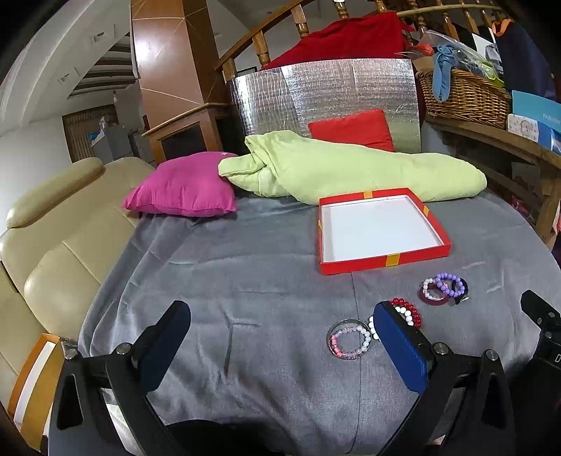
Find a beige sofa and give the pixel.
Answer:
(46, 239)

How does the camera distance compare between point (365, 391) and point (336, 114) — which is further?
point (336, 114)

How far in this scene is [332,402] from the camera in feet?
0.669

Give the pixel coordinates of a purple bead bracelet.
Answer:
(446, 281)

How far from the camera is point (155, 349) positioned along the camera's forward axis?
68 mm

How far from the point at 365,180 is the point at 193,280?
1.680ft

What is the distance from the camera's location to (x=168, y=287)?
453 millimetres

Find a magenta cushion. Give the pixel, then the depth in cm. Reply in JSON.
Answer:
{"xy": [182, 189], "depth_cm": 62.4}

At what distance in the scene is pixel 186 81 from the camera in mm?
769

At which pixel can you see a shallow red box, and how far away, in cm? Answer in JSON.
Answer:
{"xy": [382, 261], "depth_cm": 35.4}

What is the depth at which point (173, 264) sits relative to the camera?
0.540m

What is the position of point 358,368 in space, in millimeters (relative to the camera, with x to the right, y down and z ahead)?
(101, 165, 228)

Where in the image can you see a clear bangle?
(349, 339)

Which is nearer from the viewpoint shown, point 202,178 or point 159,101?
point 202,178

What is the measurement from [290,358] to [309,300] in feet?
0.348

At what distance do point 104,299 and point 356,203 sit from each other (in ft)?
2.462

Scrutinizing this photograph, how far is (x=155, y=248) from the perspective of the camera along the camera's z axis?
56.6 centimetres

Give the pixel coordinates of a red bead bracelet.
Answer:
(409, 310)

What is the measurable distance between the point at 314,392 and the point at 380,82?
1.250 m

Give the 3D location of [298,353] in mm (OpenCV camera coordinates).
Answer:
(26, 156, 269)

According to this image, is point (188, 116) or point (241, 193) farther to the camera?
point (188, 116)

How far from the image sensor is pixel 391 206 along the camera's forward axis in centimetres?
51.0

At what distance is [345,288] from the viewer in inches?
13.58
